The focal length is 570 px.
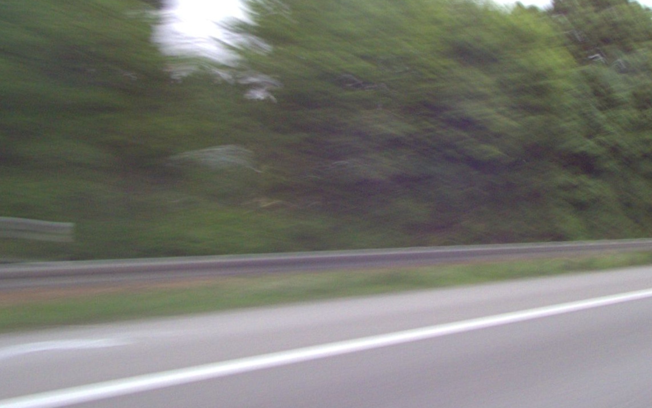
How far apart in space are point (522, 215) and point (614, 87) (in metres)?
8.13

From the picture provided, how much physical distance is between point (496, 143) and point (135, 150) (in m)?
11.8

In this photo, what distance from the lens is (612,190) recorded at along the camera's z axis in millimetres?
25172

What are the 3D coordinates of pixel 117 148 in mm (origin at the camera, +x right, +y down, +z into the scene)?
(-4822, -1221, 13716)

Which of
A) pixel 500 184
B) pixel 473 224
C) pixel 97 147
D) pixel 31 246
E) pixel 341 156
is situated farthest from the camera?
pixel 500 184

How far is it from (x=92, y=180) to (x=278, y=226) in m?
4.89

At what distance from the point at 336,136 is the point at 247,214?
199 inches

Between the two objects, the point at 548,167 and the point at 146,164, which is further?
the point at 548,167

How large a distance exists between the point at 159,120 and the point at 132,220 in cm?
284

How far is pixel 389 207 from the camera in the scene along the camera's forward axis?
1688cm

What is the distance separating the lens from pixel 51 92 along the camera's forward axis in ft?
40.8

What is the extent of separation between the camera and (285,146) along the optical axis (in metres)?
15.8

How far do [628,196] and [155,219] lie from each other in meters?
22.0

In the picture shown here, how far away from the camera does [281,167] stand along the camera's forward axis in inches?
631

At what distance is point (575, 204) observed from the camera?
968 inches

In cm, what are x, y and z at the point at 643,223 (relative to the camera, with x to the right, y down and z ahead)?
(1533, 88, 2613)

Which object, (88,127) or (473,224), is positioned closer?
(88,127)

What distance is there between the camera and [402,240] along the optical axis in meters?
16.8

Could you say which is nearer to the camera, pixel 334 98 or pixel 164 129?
pixel 164 129

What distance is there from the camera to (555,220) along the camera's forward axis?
21739 mm

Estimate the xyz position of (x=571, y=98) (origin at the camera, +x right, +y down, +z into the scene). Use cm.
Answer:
(967, -402, 2161)

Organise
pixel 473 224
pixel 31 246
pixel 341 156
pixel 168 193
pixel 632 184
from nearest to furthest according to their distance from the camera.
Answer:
pixel 31 246
pixel 168 193
pixel 341 156
pixel 473 224
pixel 632 184

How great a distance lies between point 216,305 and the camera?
8800 mm
